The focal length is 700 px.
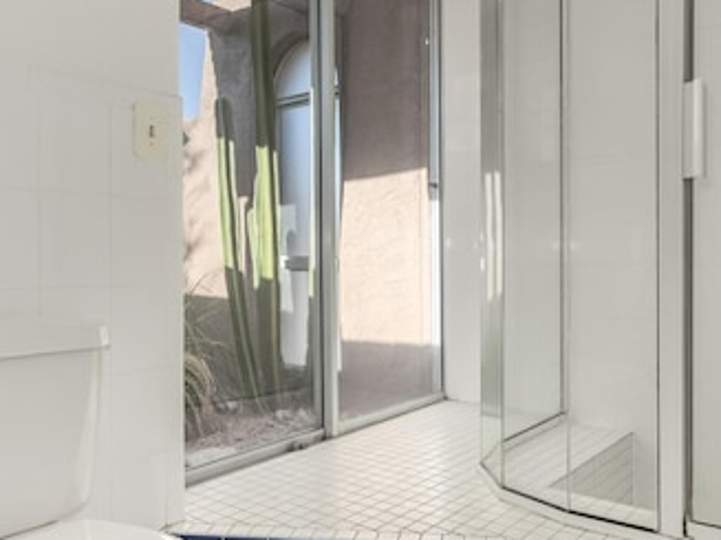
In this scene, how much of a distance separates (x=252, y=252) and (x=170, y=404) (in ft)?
2.01

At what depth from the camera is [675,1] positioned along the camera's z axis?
157cm

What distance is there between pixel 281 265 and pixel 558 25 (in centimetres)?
114

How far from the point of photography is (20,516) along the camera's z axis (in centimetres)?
130

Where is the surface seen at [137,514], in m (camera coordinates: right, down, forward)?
(-0.52, 0.58, 1.70)

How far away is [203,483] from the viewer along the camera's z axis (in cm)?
201

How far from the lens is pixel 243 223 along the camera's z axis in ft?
7.22

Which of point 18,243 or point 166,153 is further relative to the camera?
point 166,153

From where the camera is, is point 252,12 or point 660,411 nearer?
point 660,411

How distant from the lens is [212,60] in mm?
2089

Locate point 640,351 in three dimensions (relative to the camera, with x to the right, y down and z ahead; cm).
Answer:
(71, 21, 173)

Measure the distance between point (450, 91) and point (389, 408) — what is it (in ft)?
4.32

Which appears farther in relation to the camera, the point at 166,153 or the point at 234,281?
the point at 234,281

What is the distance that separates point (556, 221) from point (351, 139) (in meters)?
0.94

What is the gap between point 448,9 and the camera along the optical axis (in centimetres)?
289

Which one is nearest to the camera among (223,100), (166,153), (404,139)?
(166,153)

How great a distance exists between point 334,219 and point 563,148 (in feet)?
2.74

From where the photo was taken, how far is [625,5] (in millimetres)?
1800

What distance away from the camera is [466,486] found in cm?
193

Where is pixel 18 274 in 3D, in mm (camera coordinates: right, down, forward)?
(-702, 7, 1480)

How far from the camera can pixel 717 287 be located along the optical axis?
1.62 metres

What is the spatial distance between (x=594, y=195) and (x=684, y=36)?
18.0 inches

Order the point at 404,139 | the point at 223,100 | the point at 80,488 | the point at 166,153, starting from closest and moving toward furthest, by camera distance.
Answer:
the point at 80,488 → the point at 166,153 → the point at 223,100 → the point at 404,139
